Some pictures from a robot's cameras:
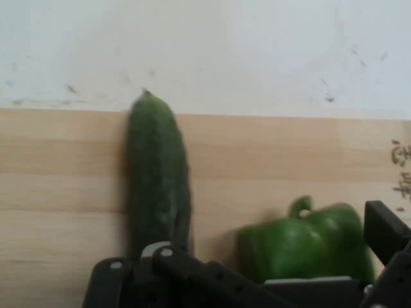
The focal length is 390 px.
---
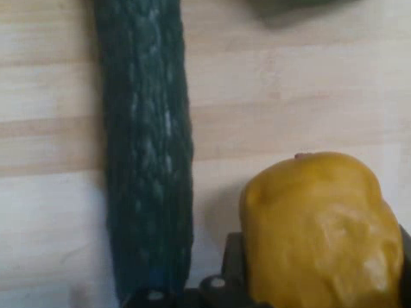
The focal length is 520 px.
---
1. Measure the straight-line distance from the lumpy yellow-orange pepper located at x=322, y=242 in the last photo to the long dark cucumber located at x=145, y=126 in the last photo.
86mm
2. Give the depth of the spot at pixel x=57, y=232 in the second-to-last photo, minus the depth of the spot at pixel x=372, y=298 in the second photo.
108mm
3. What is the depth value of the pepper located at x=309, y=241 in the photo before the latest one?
199mm
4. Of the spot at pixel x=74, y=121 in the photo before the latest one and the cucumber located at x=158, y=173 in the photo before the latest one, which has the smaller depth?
the cucumber located at x=158, y=173 in the photo before the latest one
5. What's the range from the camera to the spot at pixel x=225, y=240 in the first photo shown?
251mm
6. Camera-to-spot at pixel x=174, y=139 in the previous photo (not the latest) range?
246mm
